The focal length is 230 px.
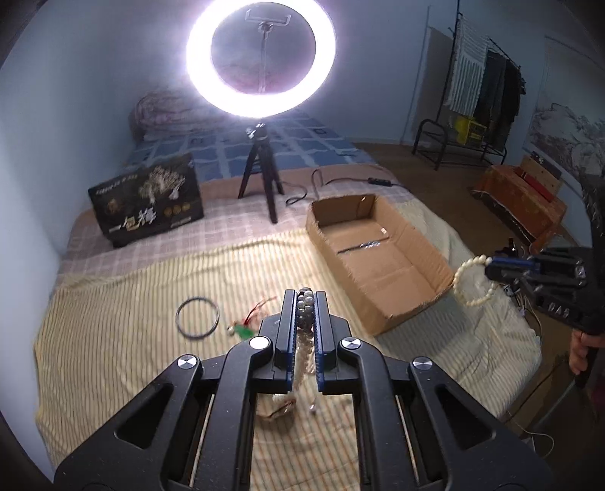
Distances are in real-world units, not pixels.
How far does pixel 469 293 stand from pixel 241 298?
0.430 meters

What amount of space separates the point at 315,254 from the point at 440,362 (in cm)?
28.7

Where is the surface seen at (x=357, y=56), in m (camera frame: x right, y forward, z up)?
(0.425, 1.375, 1.420)

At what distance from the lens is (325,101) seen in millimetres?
1598

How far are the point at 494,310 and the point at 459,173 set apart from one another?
1.914m

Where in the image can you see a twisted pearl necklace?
[304,308]

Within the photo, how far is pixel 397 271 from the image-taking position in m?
0.400

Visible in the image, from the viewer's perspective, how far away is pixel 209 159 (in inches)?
28.91

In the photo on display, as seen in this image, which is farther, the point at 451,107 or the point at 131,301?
the point at 451,107

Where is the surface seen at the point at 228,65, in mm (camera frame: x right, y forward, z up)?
(-123, 291, 286)

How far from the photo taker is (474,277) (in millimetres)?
404

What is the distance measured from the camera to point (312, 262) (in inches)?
16.04

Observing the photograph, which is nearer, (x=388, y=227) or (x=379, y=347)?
(x=379, y=347)

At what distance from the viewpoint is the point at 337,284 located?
0.375 metres

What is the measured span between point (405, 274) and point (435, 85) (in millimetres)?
2318

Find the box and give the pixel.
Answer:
(321, 233)

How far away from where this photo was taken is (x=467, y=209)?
1.286 m

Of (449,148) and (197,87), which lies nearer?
(197,87)

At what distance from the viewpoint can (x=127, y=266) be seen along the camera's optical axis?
13.96 inches
